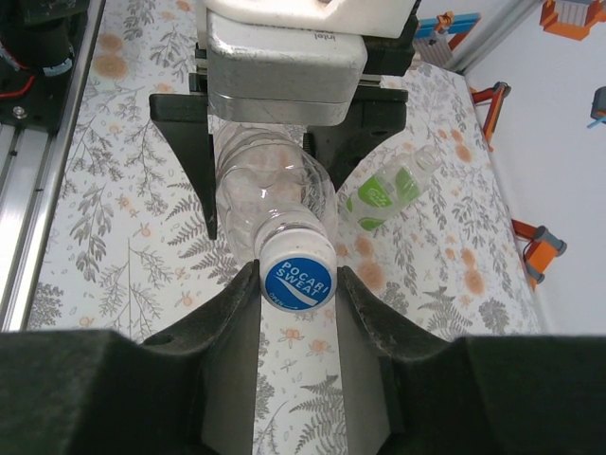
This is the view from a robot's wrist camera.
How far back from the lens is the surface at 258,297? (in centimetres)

Maybe 10.8 centimeters.

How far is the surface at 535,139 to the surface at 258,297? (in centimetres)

That's roughly 77.7 centimeters.

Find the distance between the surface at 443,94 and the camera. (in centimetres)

Close to 77.4 centimeters.

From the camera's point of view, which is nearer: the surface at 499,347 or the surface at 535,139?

The nearer one is the surface at 499,347.

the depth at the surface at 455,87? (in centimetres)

80.6 centimeters or so.

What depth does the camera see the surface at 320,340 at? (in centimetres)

Roughly 44.3 centimeters from the viewpoint.

